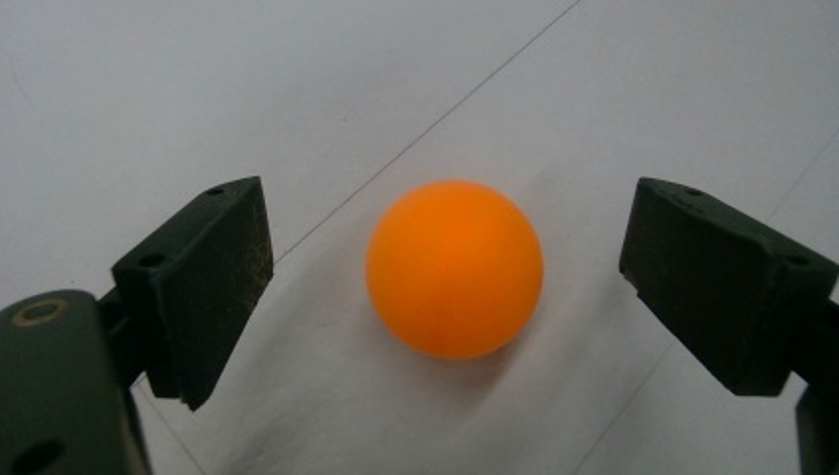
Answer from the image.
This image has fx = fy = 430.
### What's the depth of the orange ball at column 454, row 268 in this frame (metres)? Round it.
approximately 0.08 metres

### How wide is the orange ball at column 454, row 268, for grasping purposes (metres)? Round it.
approximately 0.04 metres

